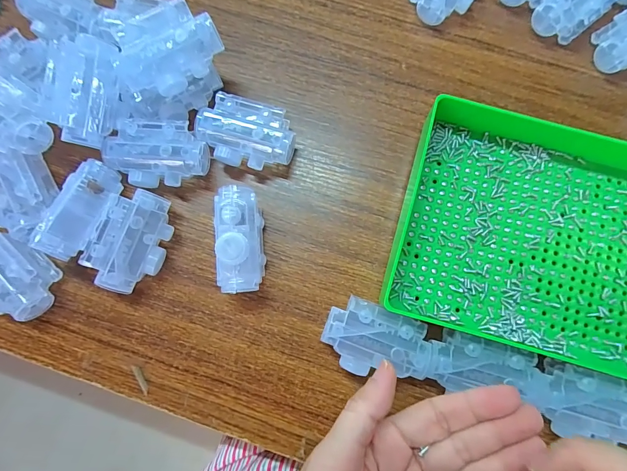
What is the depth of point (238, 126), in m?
0.244
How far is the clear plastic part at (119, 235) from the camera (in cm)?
24.6
